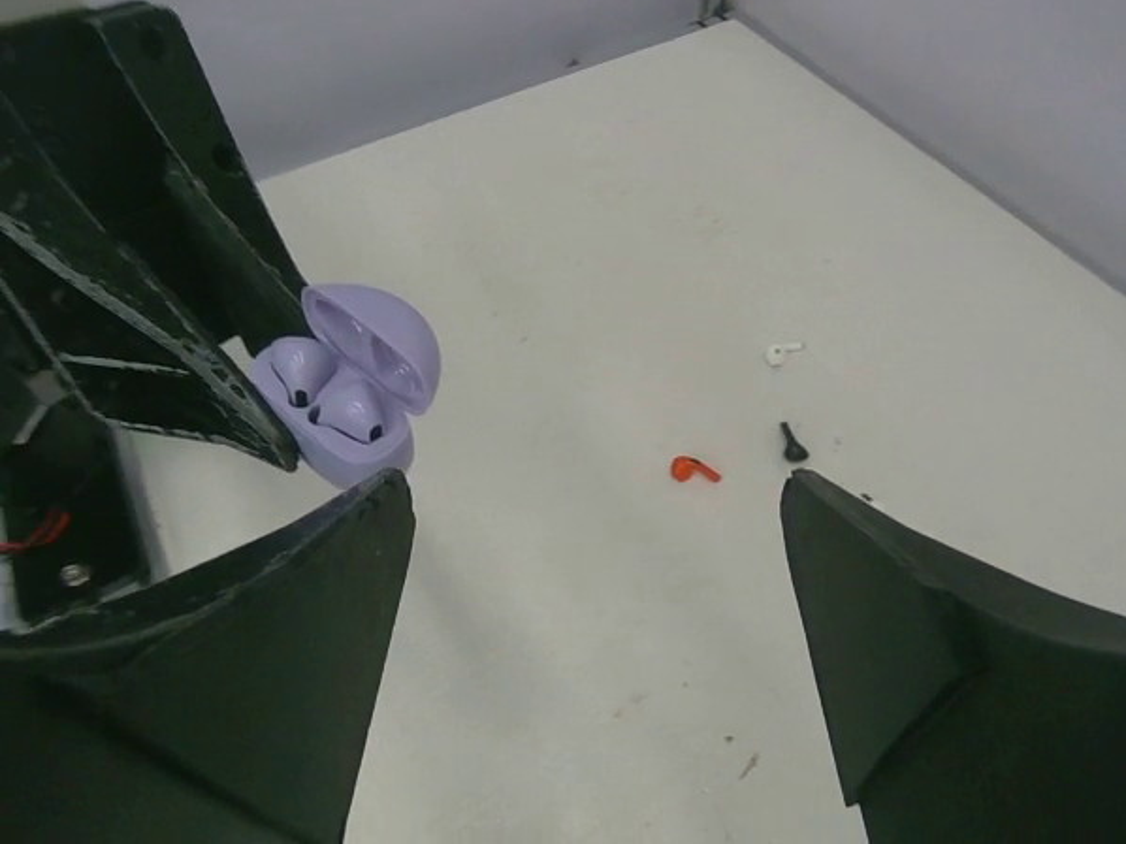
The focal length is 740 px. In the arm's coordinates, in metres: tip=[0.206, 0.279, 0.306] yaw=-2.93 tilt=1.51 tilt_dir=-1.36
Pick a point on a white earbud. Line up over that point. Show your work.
White earbud: at (349, 409)
Spot straight below the gripper: (602, 757)
Gap right in the image: about -0.061 m
Gap up in the image: about 0.026 m
Image right, in the arm's axes = (cos(yaw), sin(yaw)) = (cos(-2.93), sin(-2.93)) = (-0.978, -0.210)
Image up, in the arm's axes = (-sin(yaw), cos(yaw)) = (0.210, -0.978)
Move = gap right * image right + gap up * image up = -0.061 * (-0.978, -0.210) + 0.026 * (0.210, -0.978) = (0.065, -0.013) m
Target = tip + move = (0.206, 0.279) + (0.065, -0.013) = (0.271, 0.266) m
Distance to move = sqrt(0.065^2 + (-0.013)^2) = 0.066 m
Lined up to begin with (within 0.02 m)? 0.066 >= 0.02, so no
